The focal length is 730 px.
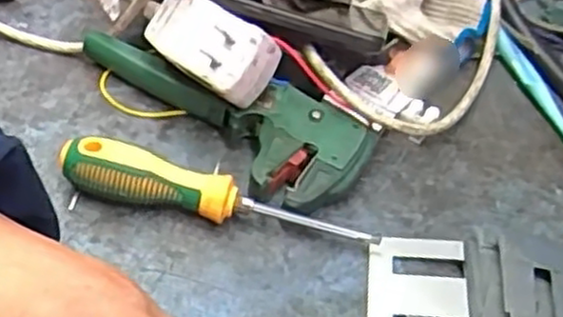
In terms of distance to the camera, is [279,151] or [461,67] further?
[461,67]

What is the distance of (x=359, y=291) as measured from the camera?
345mm

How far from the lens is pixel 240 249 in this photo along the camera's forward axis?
0.353 metres

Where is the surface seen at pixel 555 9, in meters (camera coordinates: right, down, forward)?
(0.180, -0.098, 0.512)

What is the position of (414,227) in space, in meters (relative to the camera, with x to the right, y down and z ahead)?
(0.067, 0.035, 0.378)

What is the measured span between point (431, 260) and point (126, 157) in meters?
0.155

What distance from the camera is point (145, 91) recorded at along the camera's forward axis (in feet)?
1.370

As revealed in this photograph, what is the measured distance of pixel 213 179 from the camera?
0.353 metres

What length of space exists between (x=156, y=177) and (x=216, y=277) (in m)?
0.056

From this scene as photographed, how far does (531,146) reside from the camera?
42.9 centimetres

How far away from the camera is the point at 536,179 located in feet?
1.348

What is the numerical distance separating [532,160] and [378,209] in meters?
0.099

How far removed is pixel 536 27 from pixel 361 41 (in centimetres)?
15.8

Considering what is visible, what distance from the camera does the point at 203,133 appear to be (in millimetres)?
406

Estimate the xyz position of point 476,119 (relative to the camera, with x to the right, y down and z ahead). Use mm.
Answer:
(112, -22, 437)

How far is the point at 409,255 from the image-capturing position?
0.362m

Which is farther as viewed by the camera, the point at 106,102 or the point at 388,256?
the point at 106,102

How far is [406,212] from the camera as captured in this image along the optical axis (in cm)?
38.4

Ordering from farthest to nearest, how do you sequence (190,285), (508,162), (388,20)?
(388,20), (508,162), (190,285)

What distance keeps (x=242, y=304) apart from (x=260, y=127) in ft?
0.329

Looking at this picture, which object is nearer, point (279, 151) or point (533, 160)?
point (279, 151)

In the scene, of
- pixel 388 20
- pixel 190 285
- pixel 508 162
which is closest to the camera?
pixel 190 285

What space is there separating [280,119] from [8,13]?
19.8 cm
